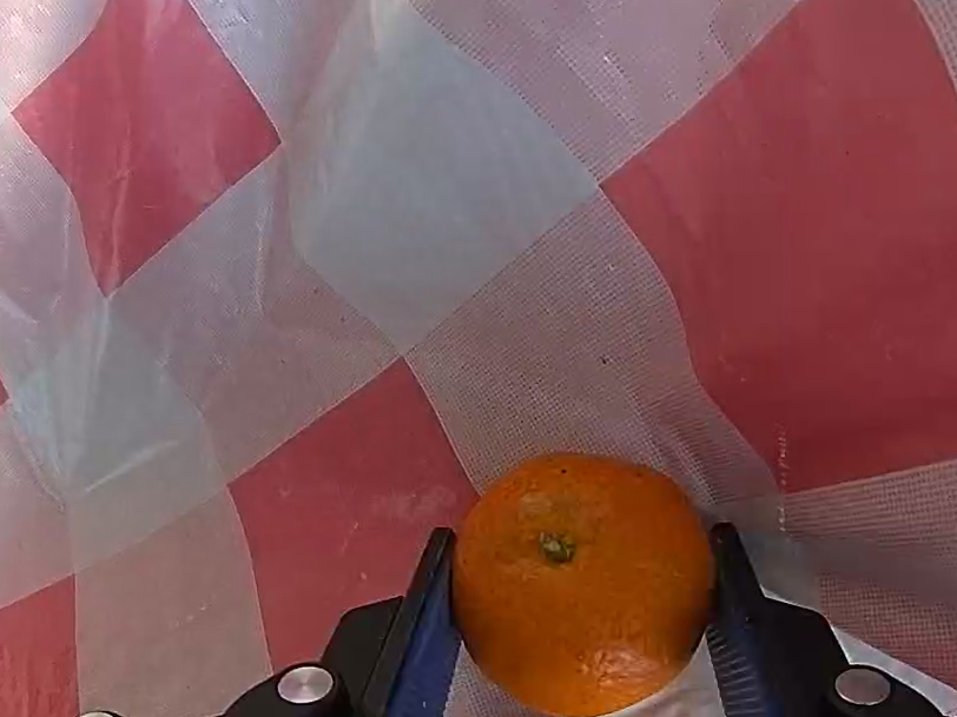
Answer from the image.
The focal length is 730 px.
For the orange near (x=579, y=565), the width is 0.038 meters.
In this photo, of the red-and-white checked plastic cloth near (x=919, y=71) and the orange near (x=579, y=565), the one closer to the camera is the red-and-white checked plastic cloth.
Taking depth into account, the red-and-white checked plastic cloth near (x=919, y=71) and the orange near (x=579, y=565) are 0.073 meters apart.
